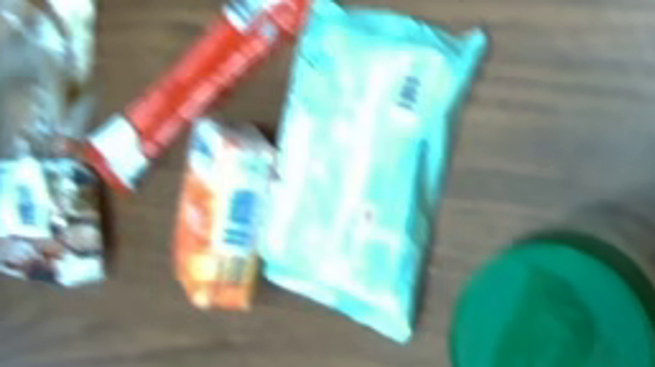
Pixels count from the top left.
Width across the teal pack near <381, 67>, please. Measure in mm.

~72 mm.

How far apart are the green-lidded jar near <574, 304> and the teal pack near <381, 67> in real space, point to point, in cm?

~13.9 cm.

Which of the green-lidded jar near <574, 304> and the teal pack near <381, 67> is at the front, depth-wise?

The green-lidded jar.

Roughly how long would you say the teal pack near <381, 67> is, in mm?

~127 mm.

